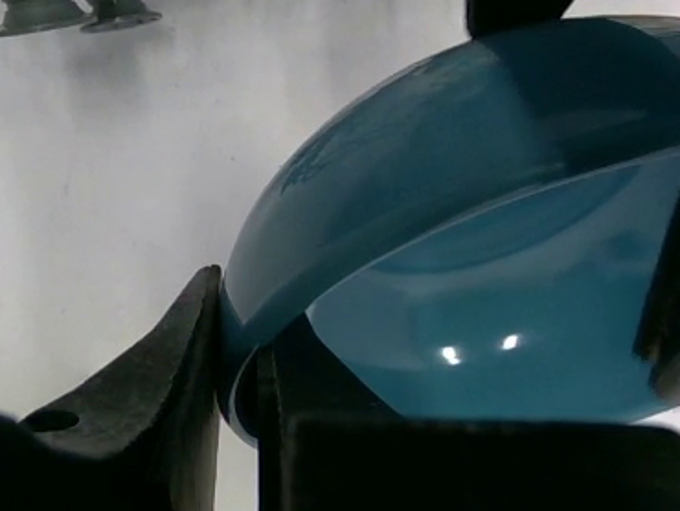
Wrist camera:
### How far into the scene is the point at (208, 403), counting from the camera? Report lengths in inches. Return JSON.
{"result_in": 3.5}

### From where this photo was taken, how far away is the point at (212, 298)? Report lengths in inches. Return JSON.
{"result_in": 4.9}

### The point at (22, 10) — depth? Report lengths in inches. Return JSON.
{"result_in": 7.0}

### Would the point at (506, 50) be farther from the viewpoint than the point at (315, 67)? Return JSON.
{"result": false}

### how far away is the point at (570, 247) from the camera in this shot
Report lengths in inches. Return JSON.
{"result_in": 7.0}

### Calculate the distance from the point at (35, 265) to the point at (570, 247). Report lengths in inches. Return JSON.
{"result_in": 8.1}

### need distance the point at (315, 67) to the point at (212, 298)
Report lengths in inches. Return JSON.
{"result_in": 8.2}

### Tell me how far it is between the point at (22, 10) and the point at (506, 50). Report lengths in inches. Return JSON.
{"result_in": 5.3}

